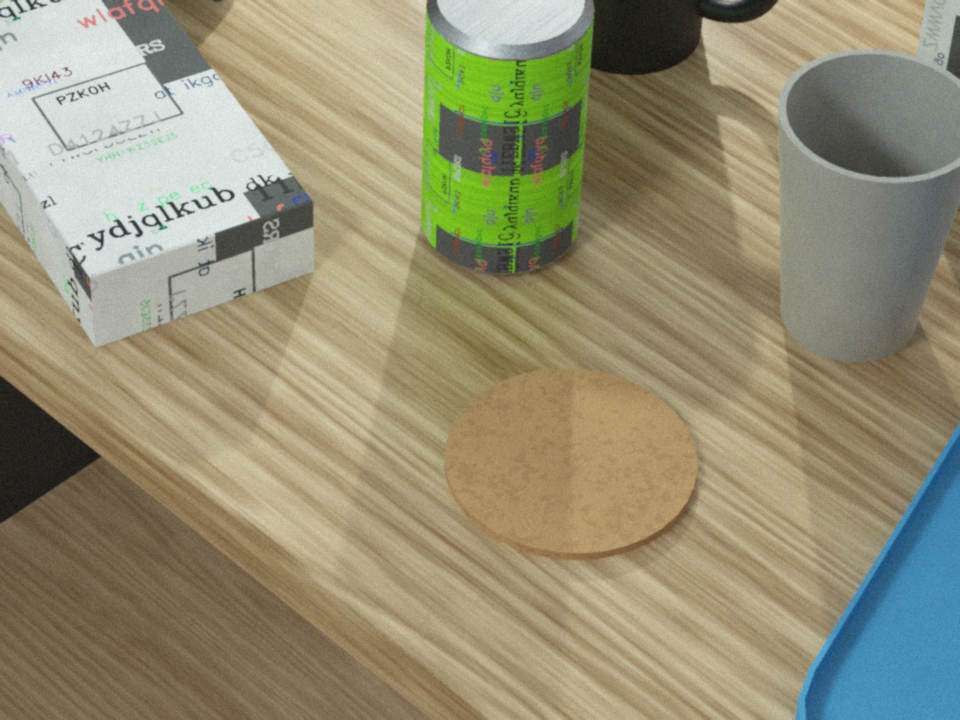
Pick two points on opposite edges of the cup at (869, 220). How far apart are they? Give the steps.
Actual span ≈ 12.5 cm
Edge pixels: (869, 49), (869, 360)
Span in pixels = 360 - 49 = 311 px
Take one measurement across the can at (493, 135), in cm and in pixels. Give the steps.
Actual span ≈ 6.5 cm
Edge pixels: (423, 134), (584, 138)
Span in pixels = sqrt((584 - 423)^2 + (138 - 134)^2) = 161 px
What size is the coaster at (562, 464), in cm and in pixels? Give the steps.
Actual span ≈ 9.7 cm
Edge pixels: (445, 464), (696, 464)
Span in pixels = 696 - 445 = 251 px
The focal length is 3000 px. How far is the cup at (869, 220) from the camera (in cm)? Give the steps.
Distance = focal length * actual span / span in pixels = 3000 * 12.5 / 311 = 120.6 cm
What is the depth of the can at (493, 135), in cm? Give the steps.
Distance = focal length * actual span / span in pixels = 3000 * 6.5 / 161 = 121.1 cm
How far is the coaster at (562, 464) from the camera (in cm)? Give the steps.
Distance = focal length * actual span / span in pixels = 3000 * 9.7 / 251 = 115.9 cm
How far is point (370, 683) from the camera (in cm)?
194.6
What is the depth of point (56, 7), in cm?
129.1
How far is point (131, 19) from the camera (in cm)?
128.7
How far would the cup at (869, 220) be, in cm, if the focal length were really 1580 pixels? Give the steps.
Distance = focal length * actual span / span in pixels = 1580 * 12.5 / 311 = 63.5 cm
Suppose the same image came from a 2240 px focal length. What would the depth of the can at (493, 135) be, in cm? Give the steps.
Distance = focal length * actual span / span in pixels = 2240 * 6.5 / 161 = 90.4 cm
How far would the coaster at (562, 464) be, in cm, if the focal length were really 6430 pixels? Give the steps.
Distance = focal length * actual span / span in pixels = 6430 * 9.7 / 251 = 248.5 cm
